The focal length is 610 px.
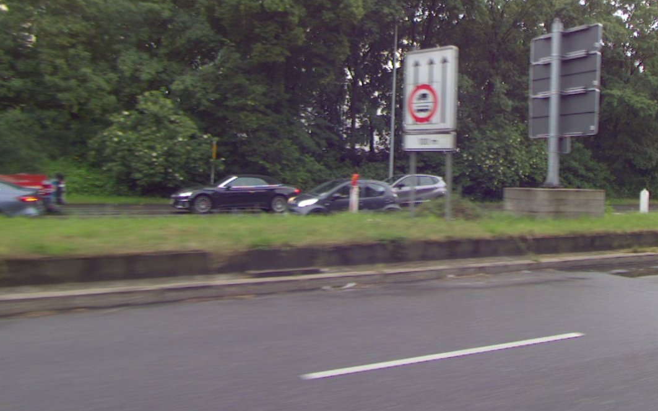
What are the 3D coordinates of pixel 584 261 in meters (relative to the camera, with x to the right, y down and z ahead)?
(4.68, 0.99, 10.79)

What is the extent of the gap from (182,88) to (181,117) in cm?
163

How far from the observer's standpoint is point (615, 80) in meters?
37.6

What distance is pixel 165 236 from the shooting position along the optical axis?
31.3ft

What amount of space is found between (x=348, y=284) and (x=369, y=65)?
35324 millimetres

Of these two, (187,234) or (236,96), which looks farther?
(236,96)

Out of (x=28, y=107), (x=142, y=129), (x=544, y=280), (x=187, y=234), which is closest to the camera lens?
(x=544, y=280)

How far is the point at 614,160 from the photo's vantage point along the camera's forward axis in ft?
130

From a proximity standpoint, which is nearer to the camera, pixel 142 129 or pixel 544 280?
pixel 544 280

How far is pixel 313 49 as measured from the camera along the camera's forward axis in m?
29.4

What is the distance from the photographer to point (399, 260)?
977 cm

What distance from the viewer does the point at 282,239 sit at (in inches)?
363

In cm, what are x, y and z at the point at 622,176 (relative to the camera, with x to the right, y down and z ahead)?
(2097, -194, 4148)

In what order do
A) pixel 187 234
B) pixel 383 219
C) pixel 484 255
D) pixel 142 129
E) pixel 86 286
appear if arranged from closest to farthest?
pixel 86 286
pixel 187 234
pixel 484 255
pixel 383 219
pixel 142 129

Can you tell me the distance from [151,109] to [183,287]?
68.8 ft

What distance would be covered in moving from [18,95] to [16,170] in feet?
46.6

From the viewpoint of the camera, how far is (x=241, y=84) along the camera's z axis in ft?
96.7

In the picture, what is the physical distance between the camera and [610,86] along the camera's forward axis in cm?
3541

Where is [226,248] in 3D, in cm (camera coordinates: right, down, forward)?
(-142, 58, 889)

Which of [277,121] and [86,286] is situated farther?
[277,121]

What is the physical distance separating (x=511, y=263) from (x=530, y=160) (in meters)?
27.3

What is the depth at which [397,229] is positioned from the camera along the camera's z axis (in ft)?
35.2

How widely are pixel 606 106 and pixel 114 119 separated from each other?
29433 mm
